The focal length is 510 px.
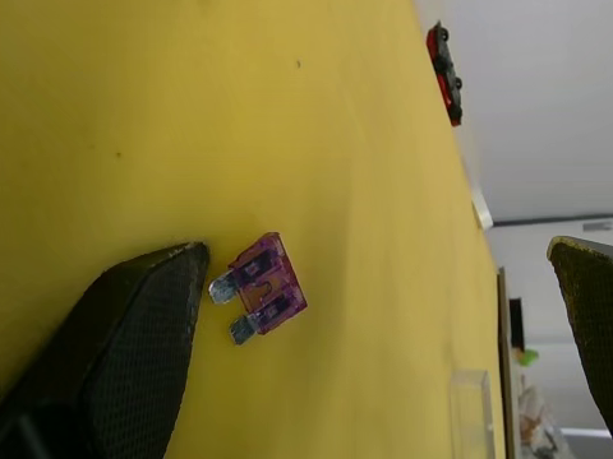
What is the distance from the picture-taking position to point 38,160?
0.246 feet

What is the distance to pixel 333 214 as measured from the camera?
0.562ft

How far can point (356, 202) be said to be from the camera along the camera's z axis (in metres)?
0.197

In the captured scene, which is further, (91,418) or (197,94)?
(197,94)

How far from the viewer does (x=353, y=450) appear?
15.9cm

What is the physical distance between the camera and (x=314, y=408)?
5.43 inches

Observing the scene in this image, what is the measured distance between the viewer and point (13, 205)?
71 millimetres

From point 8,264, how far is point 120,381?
23 millimetres

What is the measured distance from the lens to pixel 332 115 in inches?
7.25

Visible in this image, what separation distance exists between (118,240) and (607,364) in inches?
3.21

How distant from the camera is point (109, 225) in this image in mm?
85

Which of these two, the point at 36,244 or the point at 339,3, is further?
the point at 339,3

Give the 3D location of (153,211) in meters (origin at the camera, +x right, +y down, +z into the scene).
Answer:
(-0.028, -0.003, 0.094)

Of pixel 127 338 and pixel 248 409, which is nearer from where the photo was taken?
pixel 127 338

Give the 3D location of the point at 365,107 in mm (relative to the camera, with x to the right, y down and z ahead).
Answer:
(27, -55, 226)

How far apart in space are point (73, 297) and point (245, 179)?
0.181ft

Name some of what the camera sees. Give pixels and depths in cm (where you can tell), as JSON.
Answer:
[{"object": "tiny purple plastic blade fuse", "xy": [261, 287], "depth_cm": 10.7}, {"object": "faint transparent rectangular plastic cover", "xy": [473, 439]}]
